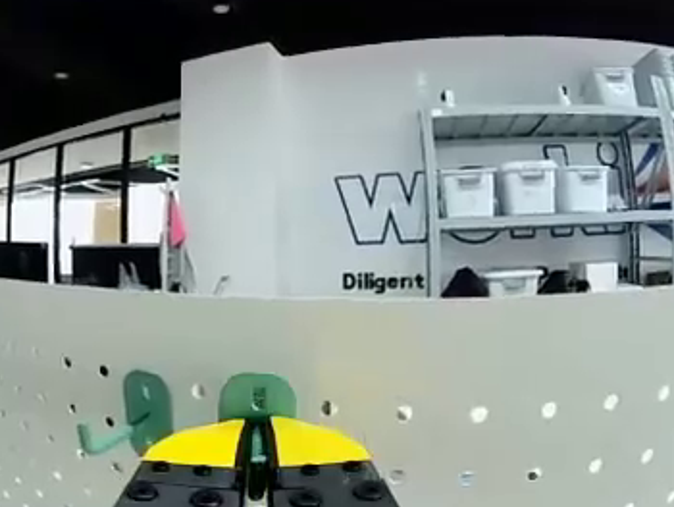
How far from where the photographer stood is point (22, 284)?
6.57 inches

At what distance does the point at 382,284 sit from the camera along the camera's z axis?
2.616 m

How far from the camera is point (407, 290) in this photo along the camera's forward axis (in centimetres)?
258.0

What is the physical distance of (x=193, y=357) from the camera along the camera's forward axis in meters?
0.146

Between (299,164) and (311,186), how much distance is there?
169mm

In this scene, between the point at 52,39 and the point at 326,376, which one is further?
the point at 52,39

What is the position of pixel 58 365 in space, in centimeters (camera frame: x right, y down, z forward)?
(-13.4, 5.9, 16.2)

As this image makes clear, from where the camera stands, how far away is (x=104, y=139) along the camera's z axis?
3557 mm

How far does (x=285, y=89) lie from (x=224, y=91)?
44.3 centimetres

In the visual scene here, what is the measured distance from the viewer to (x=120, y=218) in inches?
137.55

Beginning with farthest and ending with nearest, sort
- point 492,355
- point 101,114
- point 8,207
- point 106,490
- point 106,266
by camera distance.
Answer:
point 8,207 → point 101,114 → point 106,266 → point 106,490 → point 492,355

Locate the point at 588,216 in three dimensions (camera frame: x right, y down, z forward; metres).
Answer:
(1.323, -0.161, 1.824)

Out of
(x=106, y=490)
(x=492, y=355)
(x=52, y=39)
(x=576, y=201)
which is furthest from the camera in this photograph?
(x=52, y=39)

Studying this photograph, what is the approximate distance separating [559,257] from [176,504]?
2711 millimetres

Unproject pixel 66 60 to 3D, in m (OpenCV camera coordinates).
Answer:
(-2.101, -1.560, 2.462)

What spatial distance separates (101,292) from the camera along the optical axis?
155mm

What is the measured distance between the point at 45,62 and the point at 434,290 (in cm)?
331.4

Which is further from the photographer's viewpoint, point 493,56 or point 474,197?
point 493,56

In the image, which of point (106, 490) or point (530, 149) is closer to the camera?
point (106, 490)

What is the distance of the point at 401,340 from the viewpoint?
13.1 cm

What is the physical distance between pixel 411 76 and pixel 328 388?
276.8 cm

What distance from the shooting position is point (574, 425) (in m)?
0.119

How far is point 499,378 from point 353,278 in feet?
8.299
